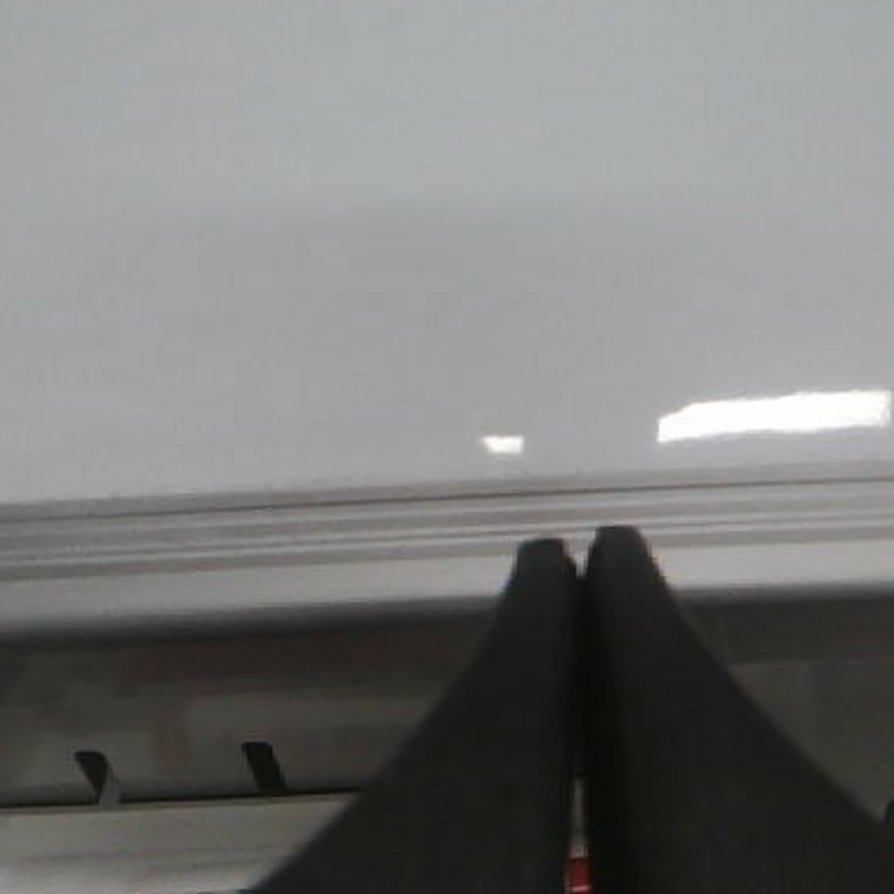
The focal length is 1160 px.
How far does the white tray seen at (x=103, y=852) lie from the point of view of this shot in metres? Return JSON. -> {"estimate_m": 0.293}
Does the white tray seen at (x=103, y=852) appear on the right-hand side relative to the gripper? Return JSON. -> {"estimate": false}
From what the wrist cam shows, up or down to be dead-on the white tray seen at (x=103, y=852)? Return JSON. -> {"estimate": "down"}
